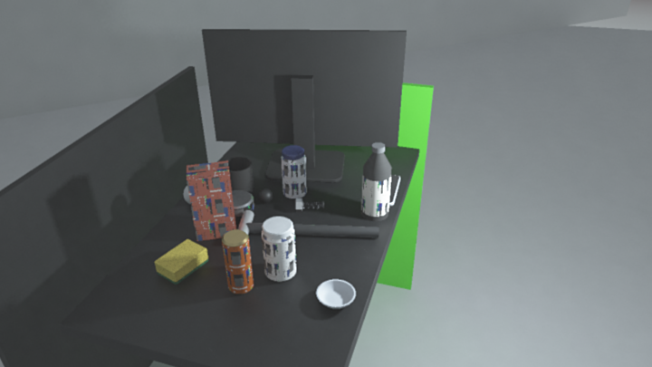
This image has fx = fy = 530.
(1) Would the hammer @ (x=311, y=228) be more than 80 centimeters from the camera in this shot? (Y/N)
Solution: Y.
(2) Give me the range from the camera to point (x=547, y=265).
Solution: Roughly 217 centimeters.
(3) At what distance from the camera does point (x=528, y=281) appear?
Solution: Roughly 210 centimeters.
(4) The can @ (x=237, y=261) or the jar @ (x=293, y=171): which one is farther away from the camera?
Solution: The jar.
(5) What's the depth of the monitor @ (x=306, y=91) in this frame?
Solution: Roughly 139 centimeters.
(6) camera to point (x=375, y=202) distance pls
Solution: Roughly 128 centimeters.
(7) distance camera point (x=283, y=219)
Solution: Roughly 110 centimeters.
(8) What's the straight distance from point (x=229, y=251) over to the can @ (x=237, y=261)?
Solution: Roughly 3 centimeters.
